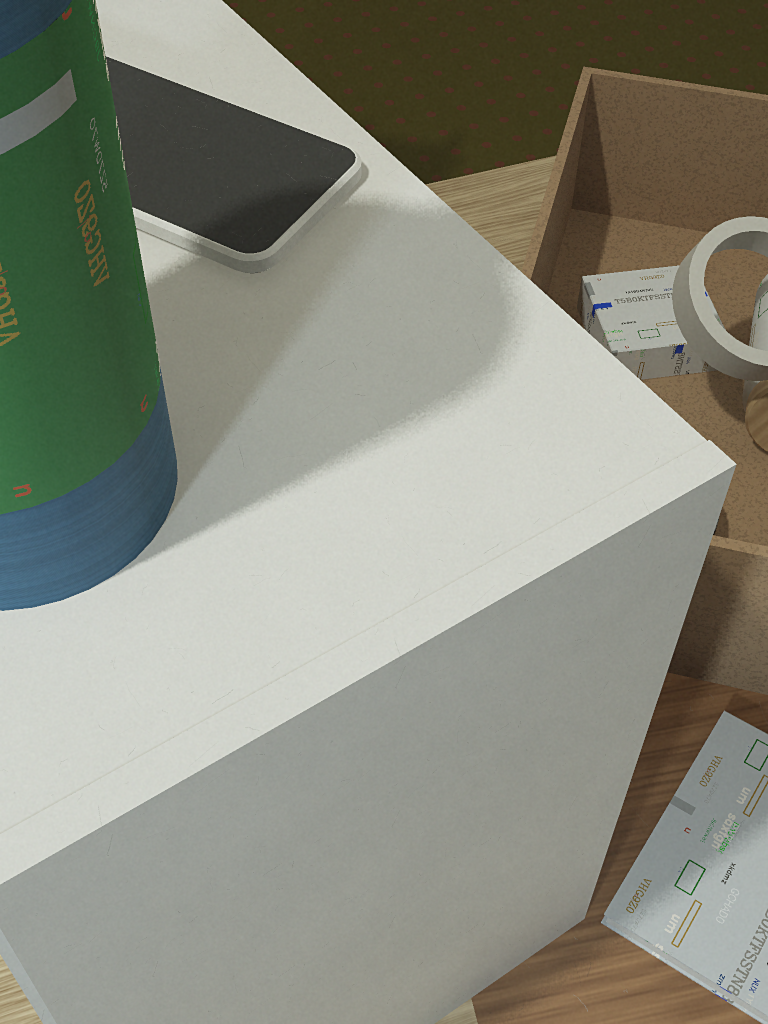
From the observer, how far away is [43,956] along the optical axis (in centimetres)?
33.7

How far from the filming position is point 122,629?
13.55 inches

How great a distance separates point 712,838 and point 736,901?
1.34 inches

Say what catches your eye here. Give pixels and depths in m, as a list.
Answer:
- box (639,321): 0.877 m

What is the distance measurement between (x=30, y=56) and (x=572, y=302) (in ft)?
2.37

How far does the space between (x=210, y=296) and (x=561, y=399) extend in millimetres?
120

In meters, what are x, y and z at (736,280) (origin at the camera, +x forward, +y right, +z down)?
(0.949, 0.257, -0.168)

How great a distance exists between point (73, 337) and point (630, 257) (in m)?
0.73

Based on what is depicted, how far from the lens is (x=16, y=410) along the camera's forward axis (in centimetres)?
29.4

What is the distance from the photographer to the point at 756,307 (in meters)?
0.86

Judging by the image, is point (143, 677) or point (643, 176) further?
point (643, 176)

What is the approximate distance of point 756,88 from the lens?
2.18 metres

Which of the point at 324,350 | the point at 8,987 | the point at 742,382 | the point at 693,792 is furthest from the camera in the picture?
the point at 742,382

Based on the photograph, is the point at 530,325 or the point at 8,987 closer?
the point at 530,325

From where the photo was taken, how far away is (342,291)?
427 millimetres

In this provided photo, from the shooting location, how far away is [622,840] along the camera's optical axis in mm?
680

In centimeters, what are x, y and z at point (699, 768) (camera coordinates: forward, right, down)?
(69.3, 16.8, 13.6)

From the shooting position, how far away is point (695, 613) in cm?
69.6
